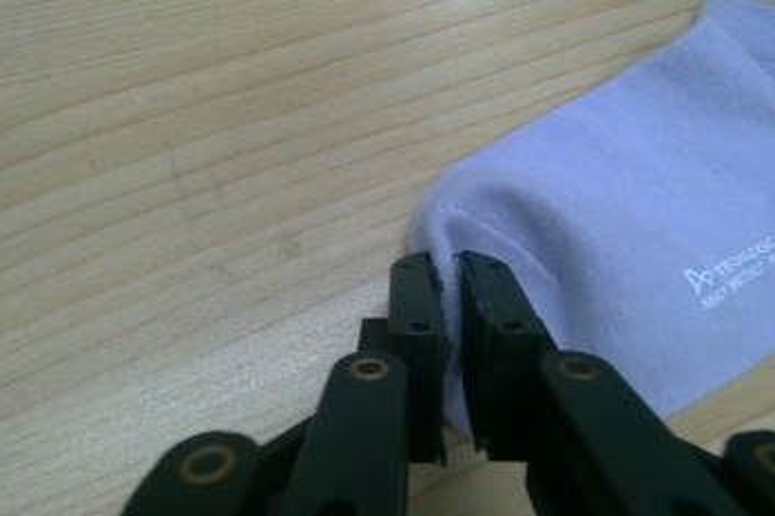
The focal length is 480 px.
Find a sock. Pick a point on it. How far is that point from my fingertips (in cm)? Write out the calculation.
Where the fingertips would meet: at (440, 293), depth ~ 11.2 cm
Sock: at (665, 204), depth ~ 10.7 cm
Ahead = object depth - fingertip depth = 10.7 - 11.2 = -0.5 cm
Right of the fingertips ~ 5.0 cm
Down from the fingertips ~ -2.0 cm
Straight-line distance = sqrt(ahead**2 + right**2 + down**2) = sqrt((-0.5)**2 + 5.0**2 + (-2.0)**2) = 5.4 cm
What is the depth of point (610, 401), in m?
0.062
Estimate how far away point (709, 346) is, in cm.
9.3
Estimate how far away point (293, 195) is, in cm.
11.9
